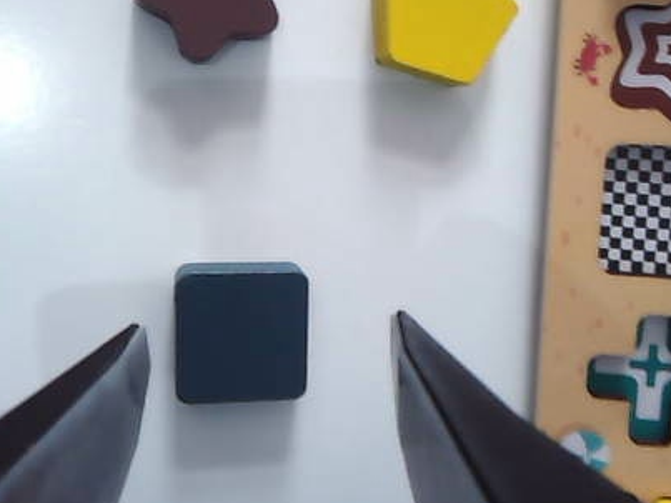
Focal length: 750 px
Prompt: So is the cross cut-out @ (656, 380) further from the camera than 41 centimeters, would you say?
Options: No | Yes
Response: No

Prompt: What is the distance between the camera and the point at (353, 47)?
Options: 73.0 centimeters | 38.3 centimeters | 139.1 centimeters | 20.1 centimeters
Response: 20.1 centimeters

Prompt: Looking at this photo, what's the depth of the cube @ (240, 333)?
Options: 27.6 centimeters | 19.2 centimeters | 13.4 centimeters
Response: 19.2 centimeters

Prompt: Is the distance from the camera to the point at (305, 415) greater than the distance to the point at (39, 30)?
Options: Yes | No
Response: Yes

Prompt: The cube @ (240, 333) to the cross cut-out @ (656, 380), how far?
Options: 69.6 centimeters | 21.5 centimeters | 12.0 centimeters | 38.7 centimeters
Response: 12.0 centimeters

